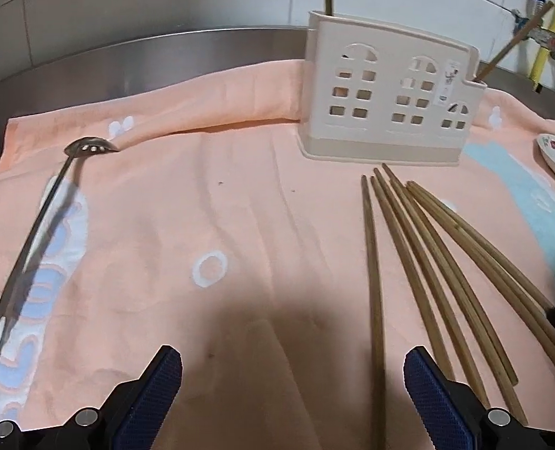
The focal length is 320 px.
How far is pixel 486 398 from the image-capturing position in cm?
13.6

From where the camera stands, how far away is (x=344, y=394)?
5.77 inches

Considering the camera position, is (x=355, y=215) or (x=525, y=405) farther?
(x=355, y=215)

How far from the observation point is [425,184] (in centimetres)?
30.1

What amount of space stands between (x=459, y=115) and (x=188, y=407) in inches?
13.93

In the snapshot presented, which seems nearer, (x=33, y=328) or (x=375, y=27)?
(x=33, y=328)

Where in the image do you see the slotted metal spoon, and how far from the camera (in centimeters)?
(88, 146), 27.1 centimeters

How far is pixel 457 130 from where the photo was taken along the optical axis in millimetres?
309

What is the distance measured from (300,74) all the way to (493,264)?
282 mm

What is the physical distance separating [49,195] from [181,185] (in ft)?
0.39

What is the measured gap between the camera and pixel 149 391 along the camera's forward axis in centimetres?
8.0

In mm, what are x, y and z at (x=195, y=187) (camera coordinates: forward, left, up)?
(267, 69, 32)

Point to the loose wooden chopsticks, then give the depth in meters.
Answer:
[375, 313], 0.184 meters

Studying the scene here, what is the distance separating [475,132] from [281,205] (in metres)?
0.38

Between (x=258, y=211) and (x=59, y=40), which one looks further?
(x=59, y=40)

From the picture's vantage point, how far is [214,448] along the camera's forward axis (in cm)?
12.2

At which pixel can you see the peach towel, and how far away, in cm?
(237,218), 24.1 cm

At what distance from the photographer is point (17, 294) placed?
0.587 feet

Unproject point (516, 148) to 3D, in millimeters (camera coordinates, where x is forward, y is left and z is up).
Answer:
(417, -386, 140)

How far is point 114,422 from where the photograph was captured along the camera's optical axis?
63mm
